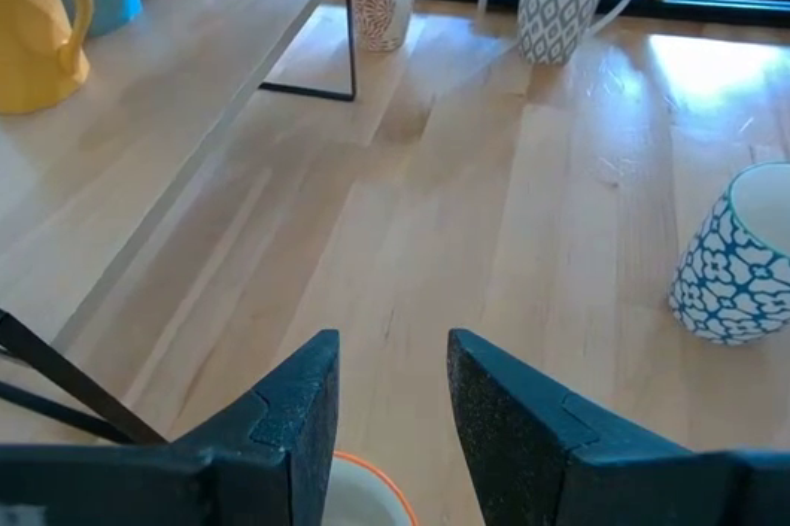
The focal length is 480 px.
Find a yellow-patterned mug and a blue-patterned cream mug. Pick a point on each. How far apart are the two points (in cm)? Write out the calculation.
Yellow-patterned mug: pixel (0, 33), depth ≈ 27.3 cm
Blue-patterned cream mug: pixel (746, 288), depth ≈ 28.7 cm
Difference across the image ≈ 46.2 cm
Depth difference = 28.7 - 27.3 = 1.4 cm
Distance = √(difference across the image² + depth difference²) = √(46.2² + 1.4²) = 46.2 cm
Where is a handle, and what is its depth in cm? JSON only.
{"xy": [69, 54], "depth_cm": 30.5}
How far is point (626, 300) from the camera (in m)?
0.368
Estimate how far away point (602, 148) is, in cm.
46.8
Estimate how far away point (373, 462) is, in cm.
31.1
